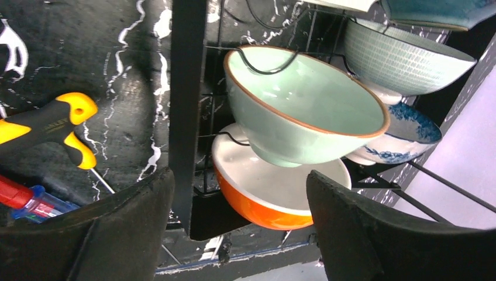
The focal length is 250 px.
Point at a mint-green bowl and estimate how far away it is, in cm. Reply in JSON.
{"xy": [309, 113], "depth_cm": 20.3}
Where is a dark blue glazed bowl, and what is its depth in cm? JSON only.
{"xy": [453, 14], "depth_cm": 18.3}
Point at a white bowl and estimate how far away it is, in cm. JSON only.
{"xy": [398, 61], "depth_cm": 19.9}
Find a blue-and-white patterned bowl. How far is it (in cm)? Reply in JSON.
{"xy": [410, 143], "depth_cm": 21.6}
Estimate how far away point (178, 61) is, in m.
0.161
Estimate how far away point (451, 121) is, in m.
0.627
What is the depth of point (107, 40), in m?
0.163
